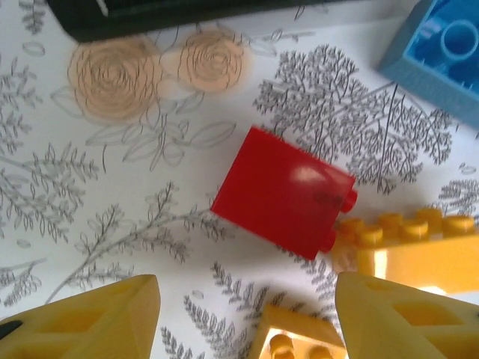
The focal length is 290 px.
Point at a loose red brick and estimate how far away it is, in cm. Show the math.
Position in the image: (284, 191)
Edge pixels: (231, 167), (335, 220)
Apparent span = √((335 − 231)² + (220 − 167)²) = 117 px
Physical span ≈ 3.8 cm
Distance from the camera = focal length × physical span ÷ apparent span = 290 × 3.8 ÷ 117 = 9.4 cm
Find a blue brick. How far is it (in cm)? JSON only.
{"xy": [441, 51], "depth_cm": 10.1}
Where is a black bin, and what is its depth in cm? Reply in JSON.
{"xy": [150, 15], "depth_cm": 9.4}
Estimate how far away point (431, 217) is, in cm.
11.3
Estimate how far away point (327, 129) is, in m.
0.125
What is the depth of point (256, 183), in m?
0.095
